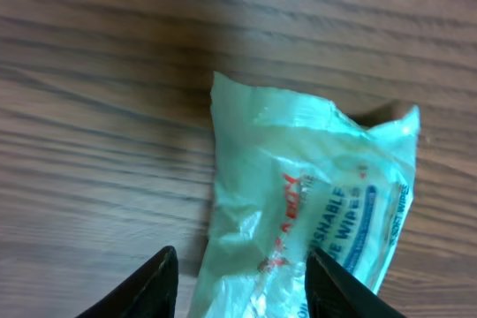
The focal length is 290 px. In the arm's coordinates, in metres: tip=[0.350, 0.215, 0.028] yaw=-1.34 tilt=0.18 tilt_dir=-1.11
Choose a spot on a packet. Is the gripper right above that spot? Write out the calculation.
Packet: pixel (316, 172)
Going straight down, the gripper lands at: (238, 259)
Gap right in the picture ≈ 0.027 m
Gap up in the picture ≈ 0.029 m
Picture right, in the arm's axes = (cos(yaw), sin(yaw)) = (cos(-1.34), sin(-1.34)) = (0.229, -0.973)
Picture up, in the arm's axes = (-sin(yaw), cos(yaw)) = (0.973, 0.229)
Move = gap right × picture right + gap up × picture up = 0.027 × (0.229, -0.973) + 0.029 × (0.973, 0.229) = (0.034, -0.020) m
New position = tip + move = (0.350, 0.215) + (0.034, -0.020) = (0.384, 0.195) m
Distance to move = √(0.034² + (-0.020)²) = 0.039 m
Lined up (within 0.02 m)? 0.039 ≥ 0.02, so no
